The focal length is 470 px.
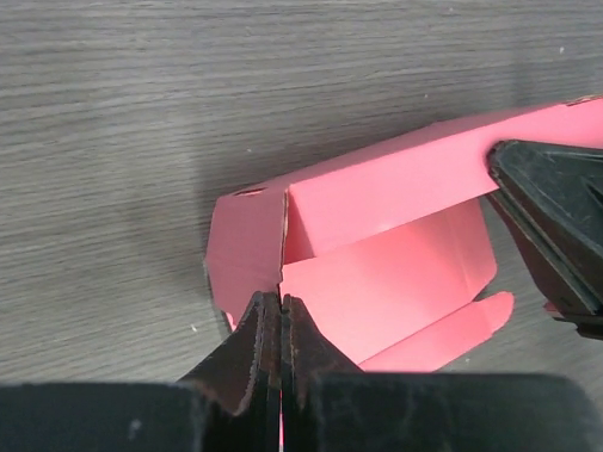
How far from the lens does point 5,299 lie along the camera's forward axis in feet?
0.581

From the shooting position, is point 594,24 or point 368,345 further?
point 594,24

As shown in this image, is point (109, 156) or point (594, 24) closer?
point (109, 156)

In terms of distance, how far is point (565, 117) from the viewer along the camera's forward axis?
185 millimetres

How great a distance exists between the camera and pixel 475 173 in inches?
6.62

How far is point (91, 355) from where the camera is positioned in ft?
0.633

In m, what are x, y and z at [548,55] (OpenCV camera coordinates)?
(0.152, -0.105, 0.296)

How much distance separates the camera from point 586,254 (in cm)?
16.5

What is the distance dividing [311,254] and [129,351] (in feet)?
0.354

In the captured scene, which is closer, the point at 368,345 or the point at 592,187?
the point at 592,187

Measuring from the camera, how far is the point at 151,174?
0.198m

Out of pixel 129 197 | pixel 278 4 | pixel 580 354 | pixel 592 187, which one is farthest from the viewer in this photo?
pixel 580 354

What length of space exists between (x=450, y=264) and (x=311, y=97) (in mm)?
123

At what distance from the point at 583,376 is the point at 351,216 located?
30.1 centimetres

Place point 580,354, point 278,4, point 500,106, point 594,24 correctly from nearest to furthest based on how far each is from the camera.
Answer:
point 278,4, point 500,106, point 594,24, point 580,354

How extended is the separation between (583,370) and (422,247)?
0.625 feet

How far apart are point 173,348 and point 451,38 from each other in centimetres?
21.7

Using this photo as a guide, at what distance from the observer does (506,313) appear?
27.8 centimetres

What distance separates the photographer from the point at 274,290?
14.7cm

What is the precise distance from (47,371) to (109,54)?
0.131 meters

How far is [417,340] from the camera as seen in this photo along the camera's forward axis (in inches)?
10.07

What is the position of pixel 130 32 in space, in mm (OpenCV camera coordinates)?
(-69, -78, 189)

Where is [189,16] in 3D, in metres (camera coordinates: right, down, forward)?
(-0.047, -0.088, 0.199)
